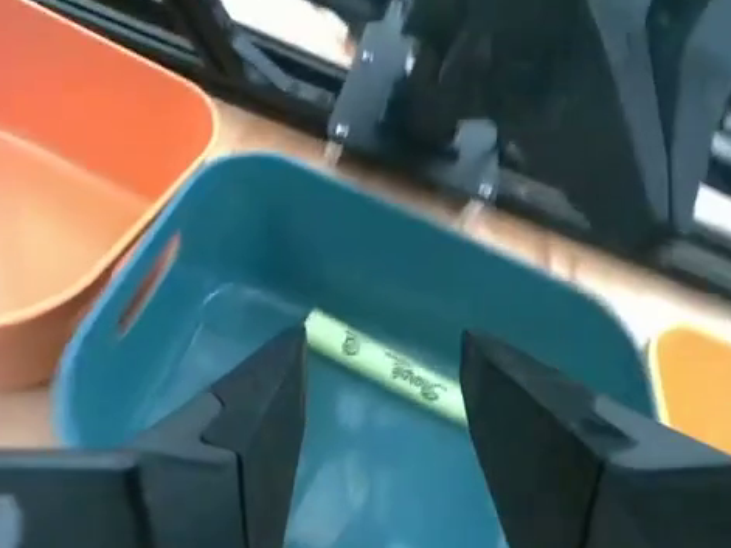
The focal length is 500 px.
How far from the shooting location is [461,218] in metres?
0.357

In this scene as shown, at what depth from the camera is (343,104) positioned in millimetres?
352

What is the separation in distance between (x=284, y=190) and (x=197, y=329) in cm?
7.8

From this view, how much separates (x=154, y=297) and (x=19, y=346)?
0.047 m

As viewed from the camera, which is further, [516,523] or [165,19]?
[165,19]

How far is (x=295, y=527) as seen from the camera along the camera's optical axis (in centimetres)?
20.7

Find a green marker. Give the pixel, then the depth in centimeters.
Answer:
(382, 364), 25.0 centimeters

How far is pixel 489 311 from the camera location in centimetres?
24.8

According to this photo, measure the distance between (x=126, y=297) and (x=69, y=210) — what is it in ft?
0.449

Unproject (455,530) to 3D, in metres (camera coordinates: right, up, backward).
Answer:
(0.041, -0.117, -0.232)

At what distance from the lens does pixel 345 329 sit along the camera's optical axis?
0.825 feet

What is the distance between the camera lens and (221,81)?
337mm

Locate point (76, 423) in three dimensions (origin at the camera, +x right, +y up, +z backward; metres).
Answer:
(-0.081, -0.042, -0.136)

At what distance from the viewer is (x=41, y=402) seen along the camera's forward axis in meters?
0.212

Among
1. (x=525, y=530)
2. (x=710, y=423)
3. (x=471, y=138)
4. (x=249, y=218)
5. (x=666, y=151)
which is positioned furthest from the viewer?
(x=471, y=138)

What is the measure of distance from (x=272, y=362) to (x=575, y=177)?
3.27 inches

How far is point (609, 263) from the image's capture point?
387 mm

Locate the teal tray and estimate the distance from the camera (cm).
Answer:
(228, 246), 23.8 cm

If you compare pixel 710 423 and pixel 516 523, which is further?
pixel 710 423
